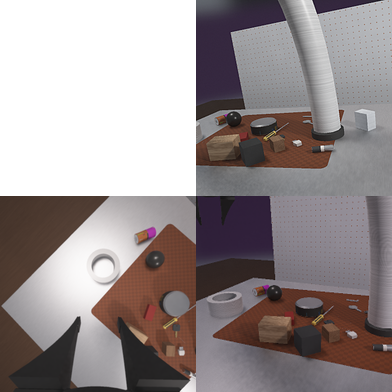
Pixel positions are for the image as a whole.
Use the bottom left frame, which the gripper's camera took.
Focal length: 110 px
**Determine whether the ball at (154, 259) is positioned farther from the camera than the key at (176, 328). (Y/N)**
N

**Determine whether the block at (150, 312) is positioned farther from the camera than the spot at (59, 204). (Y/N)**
N

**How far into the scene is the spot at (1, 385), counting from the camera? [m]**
About 1.323 meters.

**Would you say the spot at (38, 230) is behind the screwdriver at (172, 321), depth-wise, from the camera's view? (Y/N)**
Y

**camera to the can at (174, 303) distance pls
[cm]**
The can at (174, 303) sits about 36.0 centimeters away.

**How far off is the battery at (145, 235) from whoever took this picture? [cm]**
Roughly 36.1 centimeters from the viewpoint.

